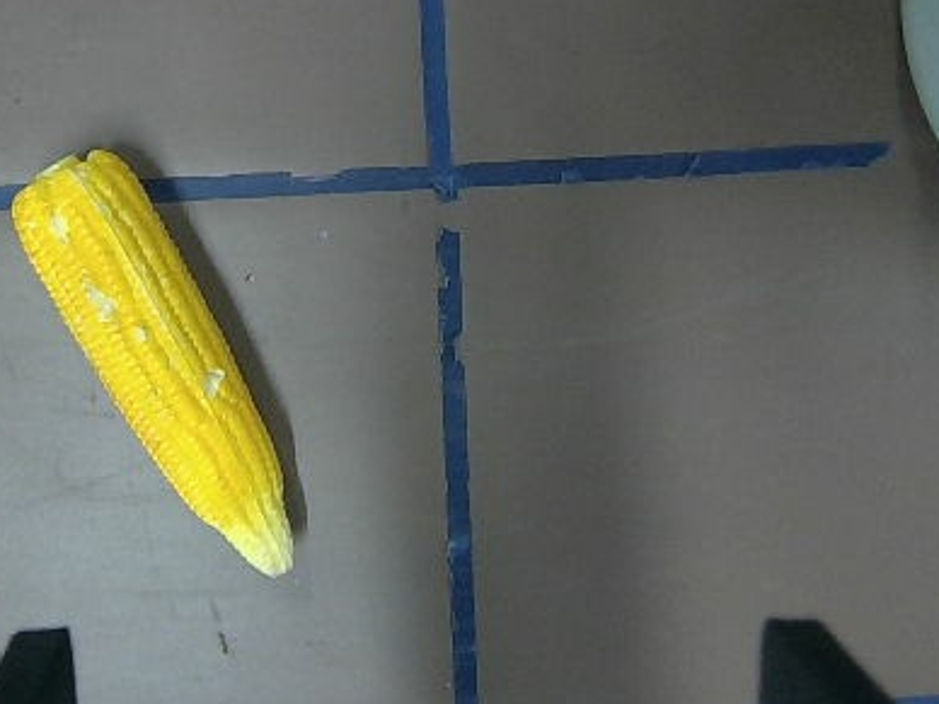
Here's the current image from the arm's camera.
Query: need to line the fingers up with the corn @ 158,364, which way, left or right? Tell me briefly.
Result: To bring the tool in line with the corn @ 158,364, nudge it left.
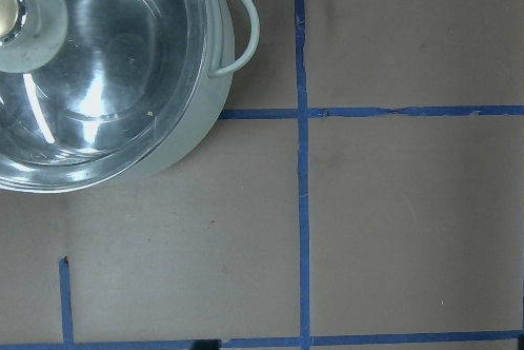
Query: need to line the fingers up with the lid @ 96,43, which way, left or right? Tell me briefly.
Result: To bring the tool in line with the lid @ 96,43, nudge it left.
